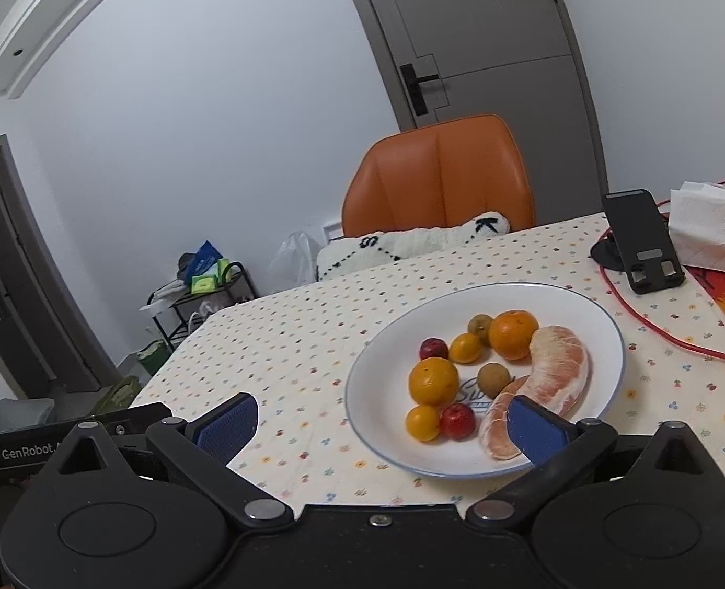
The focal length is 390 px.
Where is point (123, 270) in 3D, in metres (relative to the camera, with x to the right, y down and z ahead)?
(-1.586, -0.165, 2.239)

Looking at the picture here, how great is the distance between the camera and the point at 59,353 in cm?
240.4

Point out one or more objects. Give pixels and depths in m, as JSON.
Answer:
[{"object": "white plate", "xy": [611, 347], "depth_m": 0.227}]

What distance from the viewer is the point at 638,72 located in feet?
2.893

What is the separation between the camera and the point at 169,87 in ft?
5.394

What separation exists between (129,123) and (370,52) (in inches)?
54.12

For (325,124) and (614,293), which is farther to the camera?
(325,124)

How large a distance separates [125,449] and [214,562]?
5.1 cm

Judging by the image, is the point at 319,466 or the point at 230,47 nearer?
the point at 319,466

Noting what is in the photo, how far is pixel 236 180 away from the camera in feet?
6.057

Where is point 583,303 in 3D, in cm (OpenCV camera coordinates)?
(17.4, 0.7, 27.5)

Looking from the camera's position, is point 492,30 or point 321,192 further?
point 321,192

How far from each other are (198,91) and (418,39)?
1.082 meters

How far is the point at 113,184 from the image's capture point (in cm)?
195.3

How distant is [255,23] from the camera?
1.452 meters

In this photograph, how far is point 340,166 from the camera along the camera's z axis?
173.7cm

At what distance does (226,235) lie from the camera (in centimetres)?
199.9

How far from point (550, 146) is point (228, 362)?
161.5 centimetres
